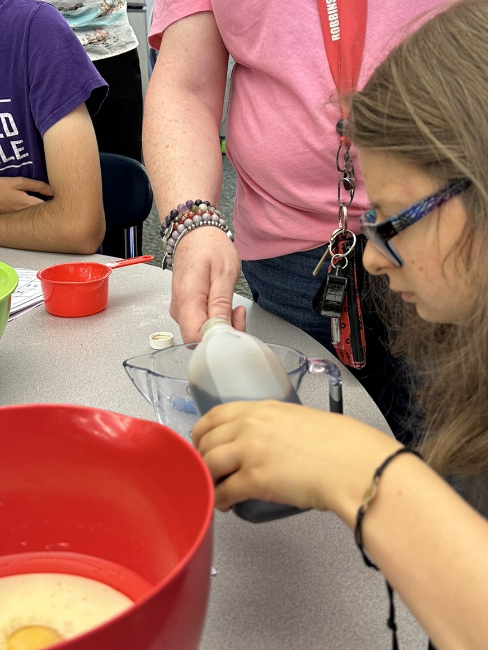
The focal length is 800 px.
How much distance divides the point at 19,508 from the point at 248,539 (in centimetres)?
19

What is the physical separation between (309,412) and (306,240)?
52 centimetres

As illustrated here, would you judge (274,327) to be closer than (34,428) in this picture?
No

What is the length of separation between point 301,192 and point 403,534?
1.99 ft

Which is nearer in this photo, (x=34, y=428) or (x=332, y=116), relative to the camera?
(x=34, y=428)

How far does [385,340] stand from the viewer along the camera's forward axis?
1.04 meters

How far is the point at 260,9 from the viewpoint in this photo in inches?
39.2

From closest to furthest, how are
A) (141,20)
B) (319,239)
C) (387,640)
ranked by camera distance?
1. (387,640)
2. (319,239)
3. (141,20)

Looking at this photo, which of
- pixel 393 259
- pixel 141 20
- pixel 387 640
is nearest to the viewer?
pixel 387 640

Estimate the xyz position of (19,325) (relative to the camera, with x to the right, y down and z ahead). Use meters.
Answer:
(-0.31, 0.00, 1.11)

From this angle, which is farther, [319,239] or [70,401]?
[319,239]

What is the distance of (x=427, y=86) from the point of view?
65 centimetres

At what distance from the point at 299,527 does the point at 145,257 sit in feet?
2.25

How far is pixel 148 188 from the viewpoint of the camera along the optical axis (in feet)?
5.99

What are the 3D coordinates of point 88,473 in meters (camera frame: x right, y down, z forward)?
(-0.12, 0.11, 0.61)

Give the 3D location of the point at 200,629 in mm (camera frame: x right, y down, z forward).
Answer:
(-24, 165, 450)

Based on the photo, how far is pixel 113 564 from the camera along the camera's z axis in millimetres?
614

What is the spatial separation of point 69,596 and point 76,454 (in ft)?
0.32

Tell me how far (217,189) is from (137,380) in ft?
1.34

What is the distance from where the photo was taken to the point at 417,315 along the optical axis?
864mm

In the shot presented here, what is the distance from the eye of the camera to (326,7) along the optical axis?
96cm

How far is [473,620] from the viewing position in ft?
1.52

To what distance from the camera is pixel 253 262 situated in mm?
1170
